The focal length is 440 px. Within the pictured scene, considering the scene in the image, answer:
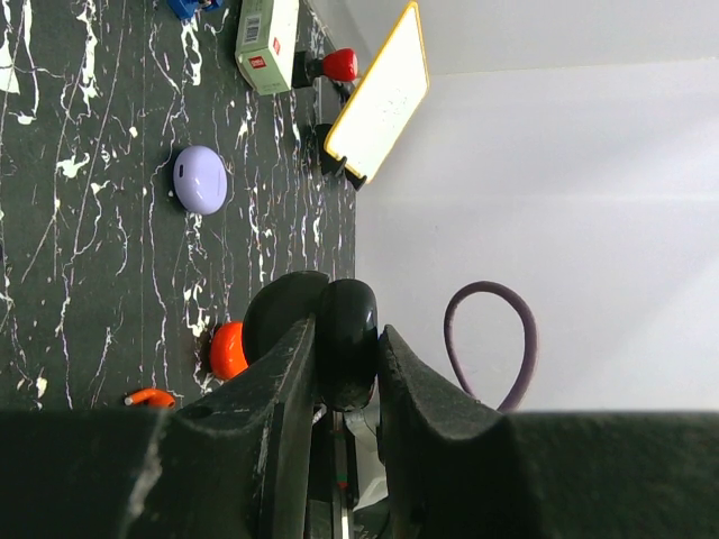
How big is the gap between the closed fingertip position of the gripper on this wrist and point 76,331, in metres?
0.16

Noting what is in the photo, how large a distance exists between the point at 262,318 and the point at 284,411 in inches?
3.12

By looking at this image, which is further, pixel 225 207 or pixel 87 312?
pixel 225 207

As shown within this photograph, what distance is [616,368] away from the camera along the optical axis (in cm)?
77.6

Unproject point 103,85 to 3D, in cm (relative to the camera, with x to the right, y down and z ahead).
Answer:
(-14.0, -10.5, 24.5)

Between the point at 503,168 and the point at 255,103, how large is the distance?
55.5 cm

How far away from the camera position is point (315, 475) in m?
0.23

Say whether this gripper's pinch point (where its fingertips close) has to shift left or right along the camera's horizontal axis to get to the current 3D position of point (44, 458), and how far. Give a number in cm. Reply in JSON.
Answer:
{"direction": "left", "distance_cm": 2.0}

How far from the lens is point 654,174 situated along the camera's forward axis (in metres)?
0.77

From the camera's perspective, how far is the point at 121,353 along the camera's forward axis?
260 mm

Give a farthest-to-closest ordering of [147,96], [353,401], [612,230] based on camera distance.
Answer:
[612,230]
[147,96]
[353,401]

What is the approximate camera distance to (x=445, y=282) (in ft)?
2.80

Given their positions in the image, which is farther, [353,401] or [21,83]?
[21,83]

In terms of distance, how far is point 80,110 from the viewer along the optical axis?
9.06 inches

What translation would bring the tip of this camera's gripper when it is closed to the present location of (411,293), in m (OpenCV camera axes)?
(0.120, 0.023, 0.719)

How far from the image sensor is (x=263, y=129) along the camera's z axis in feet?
1.47

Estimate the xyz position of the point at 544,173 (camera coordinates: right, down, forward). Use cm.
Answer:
(35.8, -18.4, 81.3)

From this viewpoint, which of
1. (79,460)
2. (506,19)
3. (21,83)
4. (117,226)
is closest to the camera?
(79,460)

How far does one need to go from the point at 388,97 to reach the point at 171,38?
404mm

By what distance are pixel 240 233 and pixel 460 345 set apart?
1.864 ft

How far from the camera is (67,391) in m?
0.22

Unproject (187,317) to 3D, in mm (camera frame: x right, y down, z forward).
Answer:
(-121, 33, 324)

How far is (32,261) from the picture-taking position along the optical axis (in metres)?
0.20

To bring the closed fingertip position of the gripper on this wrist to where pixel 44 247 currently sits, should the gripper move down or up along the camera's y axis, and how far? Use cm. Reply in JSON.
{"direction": "up", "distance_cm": 3.1}

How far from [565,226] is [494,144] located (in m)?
0.20

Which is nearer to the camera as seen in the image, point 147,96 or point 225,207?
point 147,96

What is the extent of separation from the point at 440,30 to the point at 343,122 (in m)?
0.29
